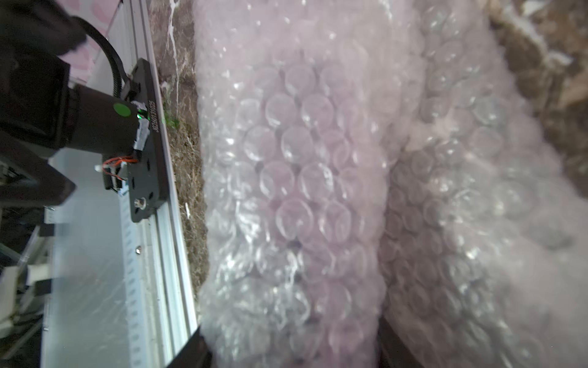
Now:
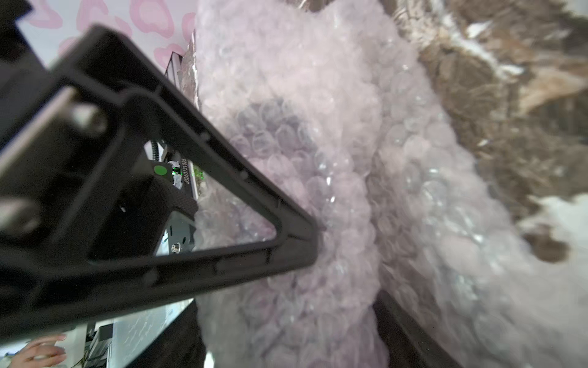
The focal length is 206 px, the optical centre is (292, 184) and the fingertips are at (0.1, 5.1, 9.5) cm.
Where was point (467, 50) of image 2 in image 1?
[518, 28]
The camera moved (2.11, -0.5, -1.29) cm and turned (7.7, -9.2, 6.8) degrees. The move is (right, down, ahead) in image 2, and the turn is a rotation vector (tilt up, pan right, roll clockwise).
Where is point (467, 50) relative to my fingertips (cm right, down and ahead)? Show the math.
In image 1: (518, 28)
Lens distortion: small
Without the rotation = (518, 28) rotated by (-7.7, 9.2, -6.8) degrees = (552, 13)
Shift in x = 552 − 467 = 85 px
Pixels from centre = 552 − 292 = 260 px
Depth = (focal length × move right − pixels from centre × move ahead) / shift = (206 × 2.11 − 260 × (-1.29)) / 85 = (434.66 − (-335.4)) / 85 = 770.06 / 85 = 9.1 cm
Right of the camera ≈ 7.8 cm
Down from the camera ≈ -5.5 cm
From the fingertips = (right, down, depth) − fingertips = (7.8, -5.5, 9.1) − (0.1, 5.1, 9.5) = (7.7, -10.6, -0.4) cm
If I closed now, would that point be between the fingertips? no
